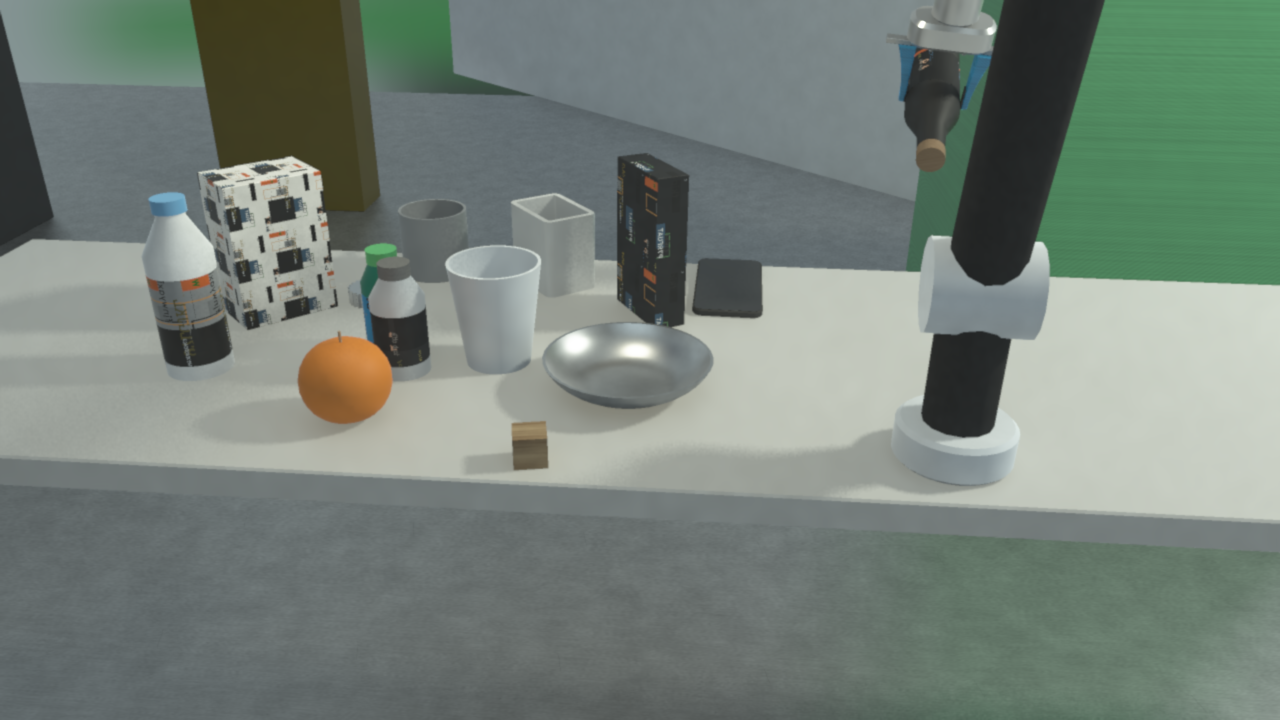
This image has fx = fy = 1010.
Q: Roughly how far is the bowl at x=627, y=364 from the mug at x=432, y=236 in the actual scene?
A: Just about 31.7 cm.
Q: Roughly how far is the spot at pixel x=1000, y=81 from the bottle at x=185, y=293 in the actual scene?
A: Just about 71.1 cm.
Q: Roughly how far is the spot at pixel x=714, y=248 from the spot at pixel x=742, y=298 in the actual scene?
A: Just about 219.3 cm.
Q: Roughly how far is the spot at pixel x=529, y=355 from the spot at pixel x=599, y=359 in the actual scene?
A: Just about 6.9 cm.
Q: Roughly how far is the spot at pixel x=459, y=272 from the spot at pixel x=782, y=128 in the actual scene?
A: Just about 338.4 cm.
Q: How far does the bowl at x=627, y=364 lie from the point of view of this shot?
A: Roughly 98.8 cm from the viewpoint.
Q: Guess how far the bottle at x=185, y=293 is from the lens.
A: Roughly 91.8 cm from the viewpoint.
